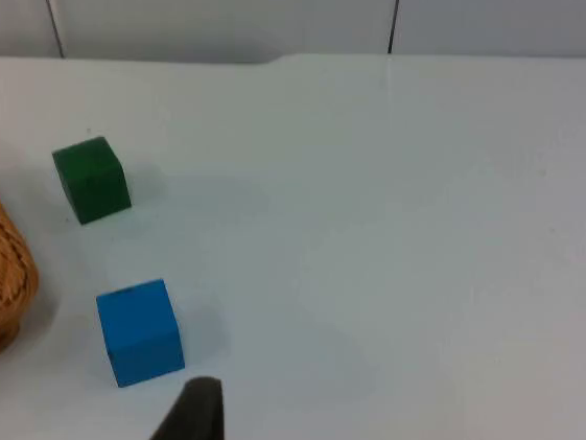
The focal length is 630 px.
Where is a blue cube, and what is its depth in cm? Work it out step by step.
Location: (141, 333)
Opposite edges: (128, 287), (153, 377)
Span in pixels = √((153 − 128)² + (377 − 287)²) = 93 px
True span ≈ 6.7 cm
Distance = focal length × true span / span in pixels = 630 × 6.7 / 93 = 45.4 cm
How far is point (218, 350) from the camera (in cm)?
47.7
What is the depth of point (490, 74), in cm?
71.6
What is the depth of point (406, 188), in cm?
59.2
